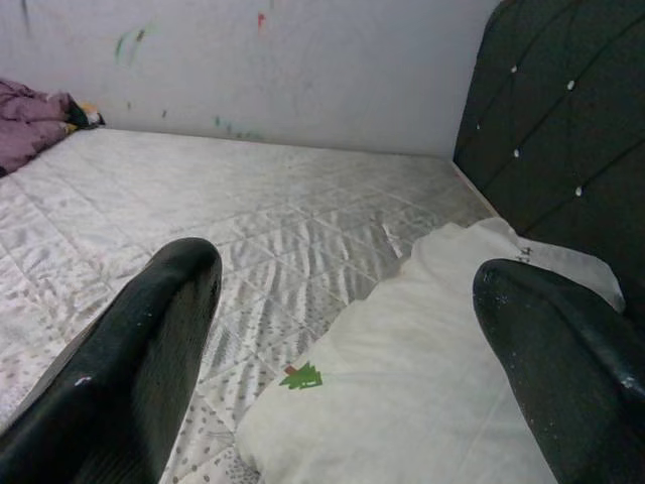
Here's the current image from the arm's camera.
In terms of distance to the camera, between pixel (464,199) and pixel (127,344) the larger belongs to pixel (464,199).
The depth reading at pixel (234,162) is 1215 mm.
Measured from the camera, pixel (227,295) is 689 mm away.
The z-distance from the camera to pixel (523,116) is 973 mm.
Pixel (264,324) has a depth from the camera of 640 mm.
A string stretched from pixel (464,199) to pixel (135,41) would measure 1105 mm.
